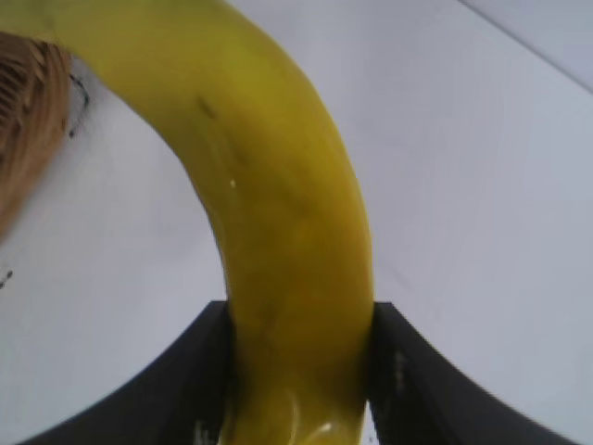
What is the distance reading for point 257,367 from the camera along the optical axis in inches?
3.94

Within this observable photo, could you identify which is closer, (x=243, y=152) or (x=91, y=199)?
(x=243, y=152)

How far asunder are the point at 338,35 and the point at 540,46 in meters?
0.142

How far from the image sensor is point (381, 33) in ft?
1.040

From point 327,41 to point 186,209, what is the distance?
143 mm

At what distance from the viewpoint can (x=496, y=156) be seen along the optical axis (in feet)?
1.076

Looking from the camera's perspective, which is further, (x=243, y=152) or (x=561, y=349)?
(x=561, y=349)

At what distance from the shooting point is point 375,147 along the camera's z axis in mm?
316

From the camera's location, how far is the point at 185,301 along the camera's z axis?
0.298 metres

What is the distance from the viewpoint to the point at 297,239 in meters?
0.094

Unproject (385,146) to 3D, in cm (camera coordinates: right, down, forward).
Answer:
(5.8, -4.4, 31.7)

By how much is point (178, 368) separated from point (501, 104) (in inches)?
12.17

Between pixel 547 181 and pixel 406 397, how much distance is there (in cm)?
29.5

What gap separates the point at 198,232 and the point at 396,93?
159mm

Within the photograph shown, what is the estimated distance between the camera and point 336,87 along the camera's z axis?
31.3 centimetres

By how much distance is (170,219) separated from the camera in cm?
29.8

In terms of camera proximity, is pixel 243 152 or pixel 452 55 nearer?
pixel 243 152

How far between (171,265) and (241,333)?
20.9cm

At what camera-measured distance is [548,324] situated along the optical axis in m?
0.332

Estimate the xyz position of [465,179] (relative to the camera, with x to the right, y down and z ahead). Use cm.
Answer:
(11.3, -2.2, 32.5)

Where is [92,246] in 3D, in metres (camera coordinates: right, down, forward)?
(-0.126, 0.021, 0.291)
